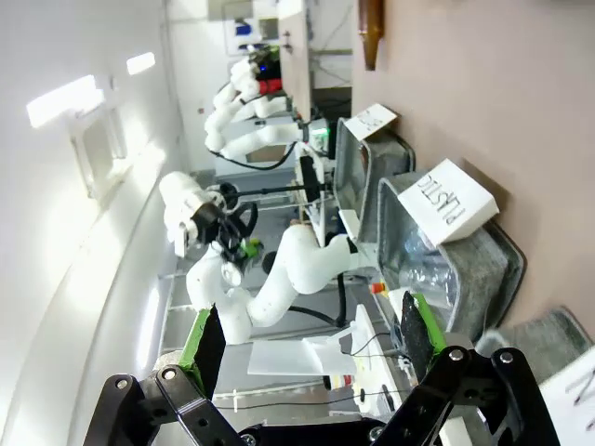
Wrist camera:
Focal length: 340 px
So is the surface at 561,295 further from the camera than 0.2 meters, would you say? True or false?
true
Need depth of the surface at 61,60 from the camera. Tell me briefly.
Depth: 2.01 meters.
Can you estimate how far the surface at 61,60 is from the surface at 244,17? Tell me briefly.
Best guess: 4.02 meters.
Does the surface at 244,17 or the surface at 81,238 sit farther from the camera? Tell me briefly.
The surface at 244,17 is the farther one.
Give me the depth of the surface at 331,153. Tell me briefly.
The surface at 331,153 sits about 2.00 meters away.
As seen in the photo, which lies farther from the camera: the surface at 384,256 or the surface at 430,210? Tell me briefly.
The surface at 384,256 is farther.
